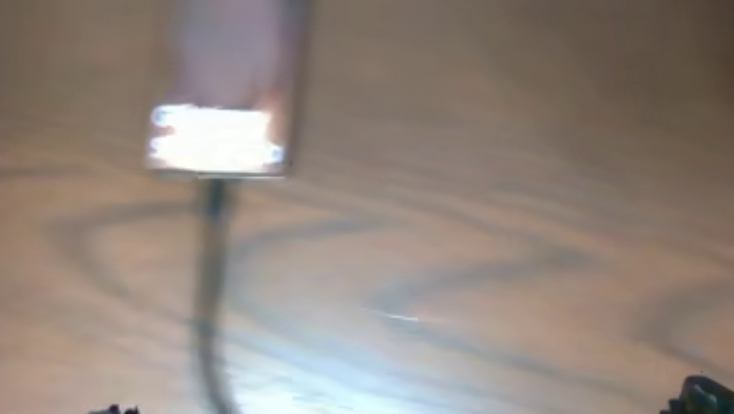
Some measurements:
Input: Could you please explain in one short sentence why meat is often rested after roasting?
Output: Resting lets the juices settle back into the meat so that it stays moist when cut.
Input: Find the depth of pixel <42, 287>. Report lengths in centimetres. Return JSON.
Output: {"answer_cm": 37.8}
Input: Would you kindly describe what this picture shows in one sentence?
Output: A blurry view of a wood-grain surface with a flat, rectangular device that looks like a phone, its screen bright at one end, and a dark cable running from it.
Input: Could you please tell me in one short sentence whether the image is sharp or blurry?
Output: The image is quite blurry.
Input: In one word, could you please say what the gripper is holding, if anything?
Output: Nothing
